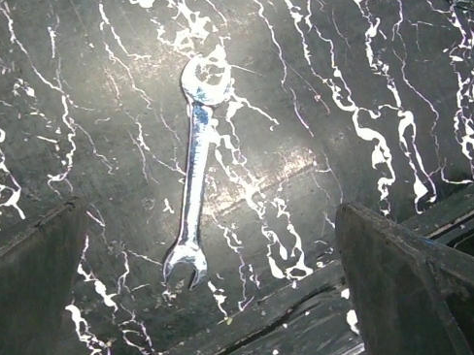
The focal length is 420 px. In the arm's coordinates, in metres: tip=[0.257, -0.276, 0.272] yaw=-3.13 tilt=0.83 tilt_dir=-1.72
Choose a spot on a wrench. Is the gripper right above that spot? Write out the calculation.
Wrench: pixel (207, 95)
Spot straight below the gripper: (166, 161)
Offset right in the picture ≈ 0.039 m
Offset up in the picture ≈ 0.063 m
Picture right, in the arm's axes = (cos(yaw), sin(yaw)) = (cos(-3.13), sin(-3.13)) = (-1.000, -0.012)
Picture up, in the arm's axes = (-sin(yaw), cos(yaw)) = (0.012, -1.000)
Move = offset right × picture right + offset up × picture up = 0.039 × (-1.000, -0.012) + 0.063 × (0.012, -1.000) = (-0.038, -0.063) m
New position = tip + move = (0.257, -0.276) + (-0.038, -0.063) = (0.219, -0.339) m
Length of the move = √((-0.038)² + (-0.063)²) = 0.074 m
Lined up (within 0.02 m)? 0.074 ≥ 0.02, so no
